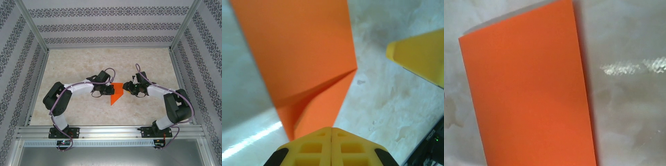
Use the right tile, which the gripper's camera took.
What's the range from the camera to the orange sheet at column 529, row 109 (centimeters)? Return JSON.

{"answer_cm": 14.9}

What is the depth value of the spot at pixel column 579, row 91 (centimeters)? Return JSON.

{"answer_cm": 12.6}

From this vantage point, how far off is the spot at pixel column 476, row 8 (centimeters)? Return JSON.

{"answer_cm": 16.8}

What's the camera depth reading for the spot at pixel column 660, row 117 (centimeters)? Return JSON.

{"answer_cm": 10.3}

